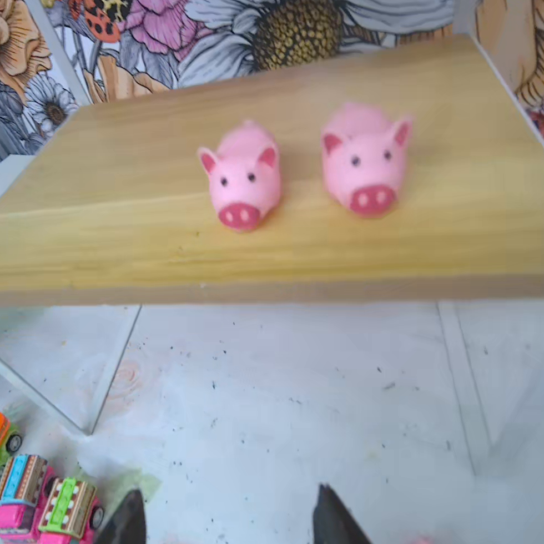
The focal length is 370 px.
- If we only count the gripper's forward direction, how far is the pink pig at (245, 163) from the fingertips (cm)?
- 9.1 cm
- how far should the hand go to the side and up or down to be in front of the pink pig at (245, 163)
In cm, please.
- Right 0.8 cm / up 6.5 cm
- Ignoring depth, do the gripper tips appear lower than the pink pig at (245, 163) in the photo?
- Yes
